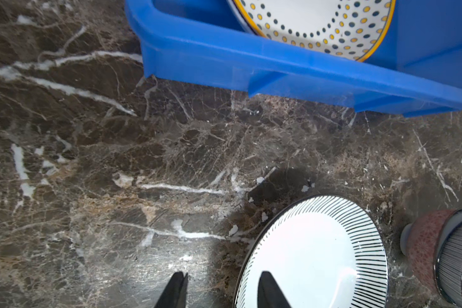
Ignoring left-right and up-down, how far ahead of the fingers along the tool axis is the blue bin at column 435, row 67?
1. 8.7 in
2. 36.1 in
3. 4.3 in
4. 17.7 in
1. 8.7 in
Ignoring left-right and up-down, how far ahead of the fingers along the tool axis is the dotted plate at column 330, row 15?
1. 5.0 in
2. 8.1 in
2. 8.1 in
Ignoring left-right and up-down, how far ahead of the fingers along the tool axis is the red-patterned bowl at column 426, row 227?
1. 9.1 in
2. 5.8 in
2. 5.8 in
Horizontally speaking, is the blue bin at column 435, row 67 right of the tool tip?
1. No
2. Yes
2. Yes
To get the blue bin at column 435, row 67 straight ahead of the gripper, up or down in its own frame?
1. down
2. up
2. up
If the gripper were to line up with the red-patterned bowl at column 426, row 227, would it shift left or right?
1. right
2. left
1. right
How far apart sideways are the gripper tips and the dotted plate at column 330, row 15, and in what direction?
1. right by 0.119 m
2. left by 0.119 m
1. right by 0.119 m
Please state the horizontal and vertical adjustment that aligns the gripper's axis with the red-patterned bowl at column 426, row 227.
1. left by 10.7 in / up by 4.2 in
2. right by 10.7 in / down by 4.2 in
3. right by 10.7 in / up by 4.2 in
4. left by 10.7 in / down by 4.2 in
2. right by 10.7 in / down by 4.2 in
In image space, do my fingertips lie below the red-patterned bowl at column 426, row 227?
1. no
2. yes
2. yes
